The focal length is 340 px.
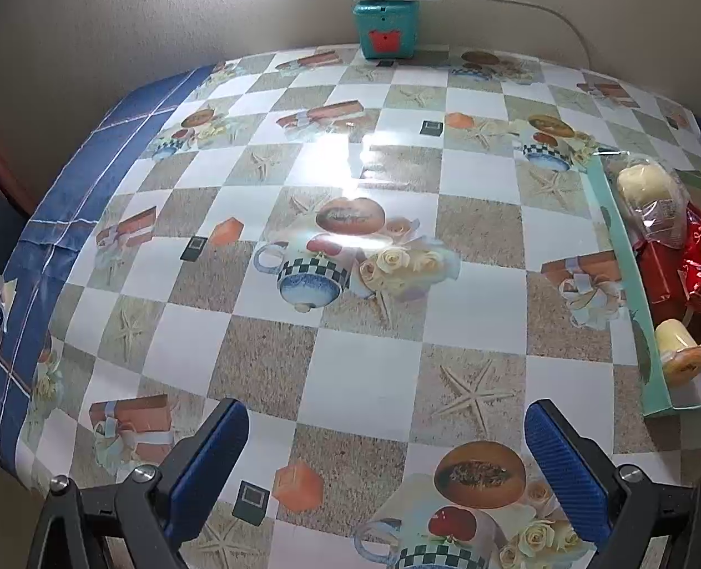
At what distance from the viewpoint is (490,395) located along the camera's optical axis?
179 mm

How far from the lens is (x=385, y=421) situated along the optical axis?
182 millimetres

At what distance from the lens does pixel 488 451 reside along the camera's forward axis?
0.163 m

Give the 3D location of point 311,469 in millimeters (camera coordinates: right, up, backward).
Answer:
(-24, -105, -173)

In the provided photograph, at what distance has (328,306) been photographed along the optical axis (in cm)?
22.3

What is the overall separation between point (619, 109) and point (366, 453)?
1.629ft

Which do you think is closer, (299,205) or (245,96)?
(299,205)

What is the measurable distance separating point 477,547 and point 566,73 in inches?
21.45

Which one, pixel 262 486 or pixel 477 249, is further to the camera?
pixel 477 249

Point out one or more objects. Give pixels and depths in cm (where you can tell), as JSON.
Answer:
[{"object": "shallow green tray", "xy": [655, 402], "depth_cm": 13.7}, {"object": "yellow pudding cup", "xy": [677, 350]}, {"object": "clear-wrapped bun", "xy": [647, 186]}]

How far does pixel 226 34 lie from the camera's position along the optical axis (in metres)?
0.444

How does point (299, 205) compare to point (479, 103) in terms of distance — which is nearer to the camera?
point (299, 205)

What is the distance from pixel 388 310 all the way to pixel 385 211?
0.272ft

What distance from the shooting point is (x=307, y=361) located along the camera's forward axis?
0.207 metres

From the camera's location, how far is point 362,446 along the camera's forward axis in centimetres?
17.6

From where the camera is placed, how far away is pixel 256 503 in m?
0.165

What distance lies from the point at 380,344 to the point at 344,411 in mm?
46

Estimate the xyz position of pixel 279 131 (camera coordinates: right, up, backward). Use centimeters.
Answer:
(-7.8, 16.3, -33.2)
